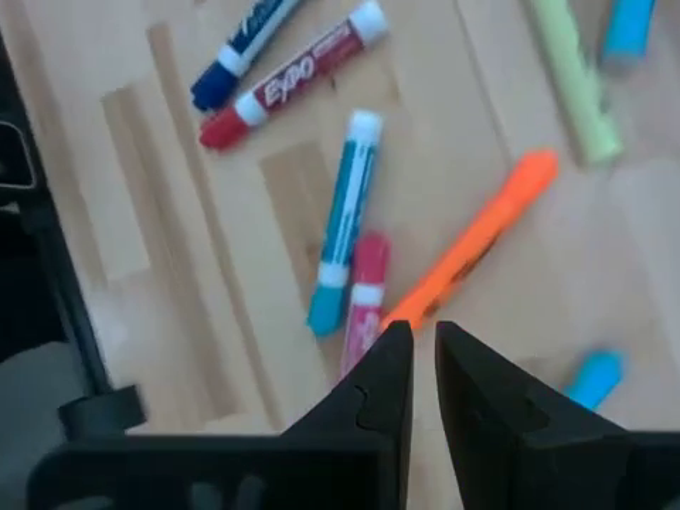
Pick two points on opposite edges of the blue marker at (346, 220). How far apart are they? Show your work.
Real size ≈ 11.9 cm
Edge pixels: (322, 335), (369, 112)
Size in pixels = √((369 − 322)² + (335 − 112)²) = 228 px
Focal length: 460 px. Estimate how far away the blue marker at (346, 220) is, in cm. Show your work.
Depth = focal length × real size ÷ size in pixels = 460 × 11.9 ÷ 228 = 24.0 cm
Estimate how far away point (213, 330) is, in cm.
27.4
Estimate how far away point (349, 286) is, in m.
0.26
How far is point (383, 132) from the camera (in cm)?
25.0
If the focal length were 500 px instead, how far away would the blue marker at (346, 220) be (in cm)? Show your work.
Depth = focal length × real size ÷ size in pixels = 500 × 11.9 ÷ 228 = 26.1 cm
